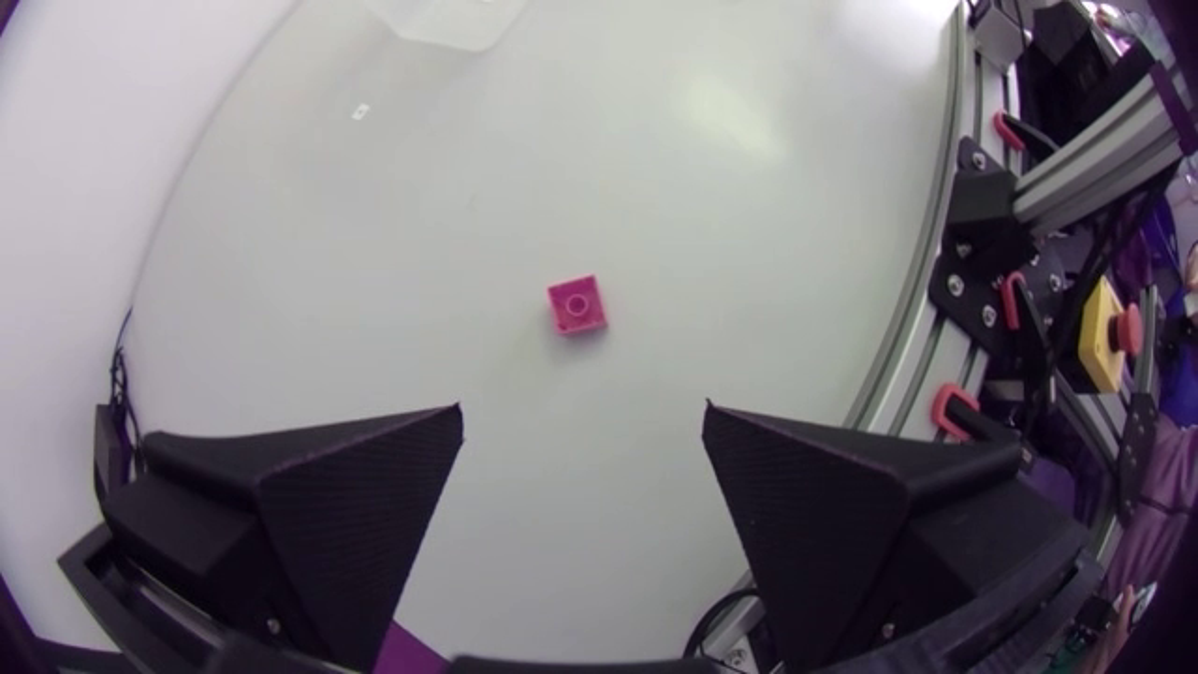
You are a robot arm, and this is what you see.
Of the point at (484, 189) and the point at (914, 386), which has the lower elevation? the point at (484, 189)
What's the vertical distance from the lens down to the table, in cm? approx. 28.1 centimetres
